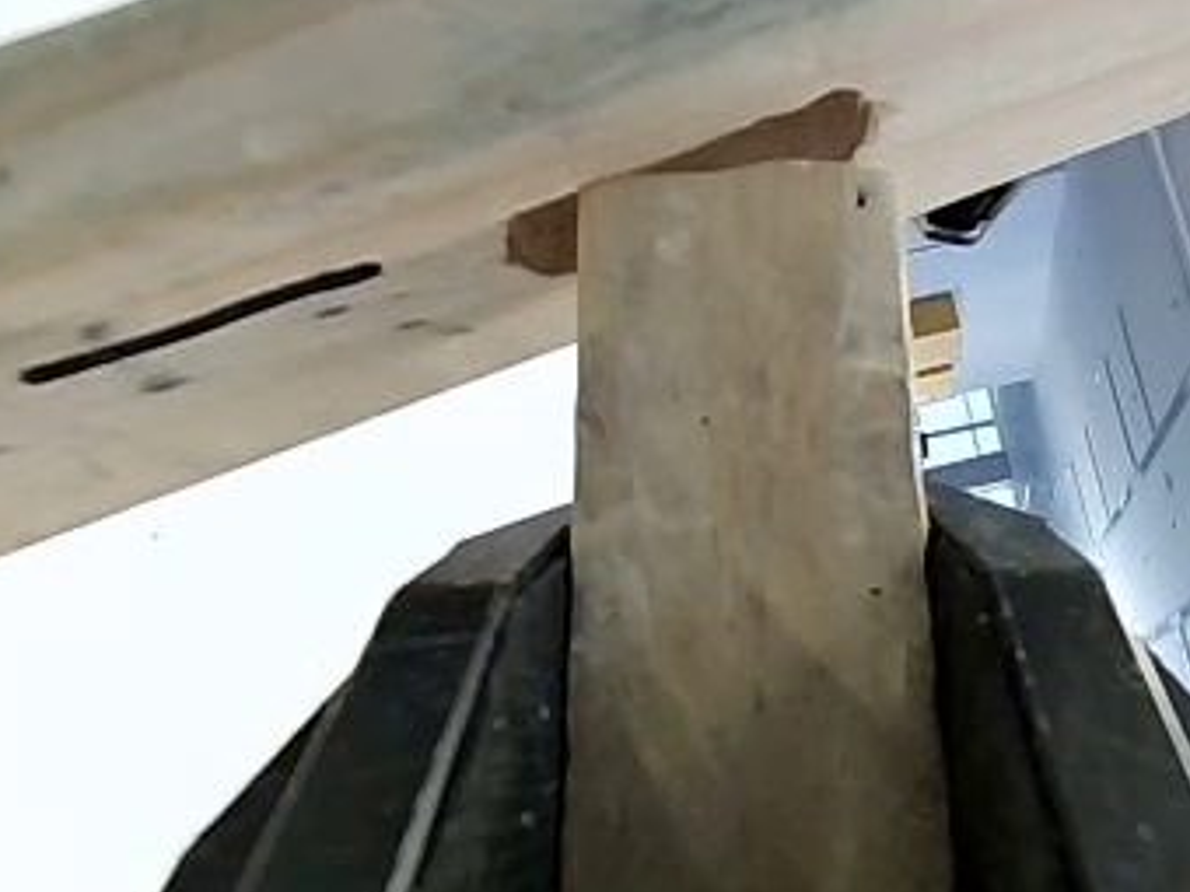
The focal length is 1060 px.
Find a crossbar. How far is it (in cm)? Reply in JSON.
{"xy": [747, 379], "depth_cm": 8.8}
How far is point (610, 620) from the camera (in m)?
0.081
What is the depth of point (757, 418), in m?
0.087
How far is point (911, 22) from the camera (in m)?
0.081
